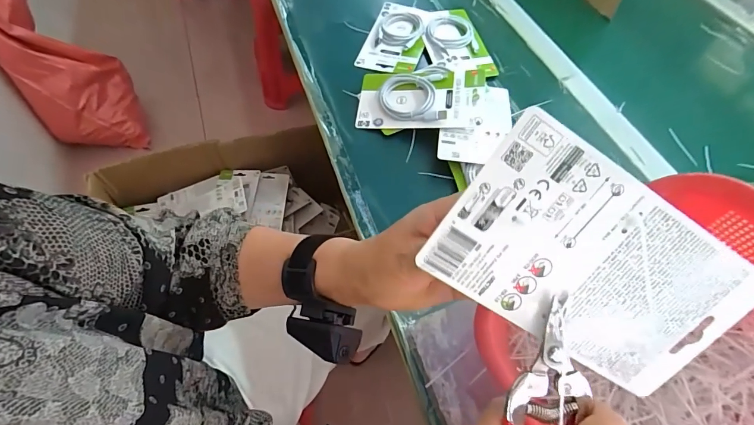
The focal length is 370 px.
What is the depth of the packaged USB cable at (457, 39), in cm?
63.5
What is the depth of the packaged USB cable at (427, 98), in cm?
53.7
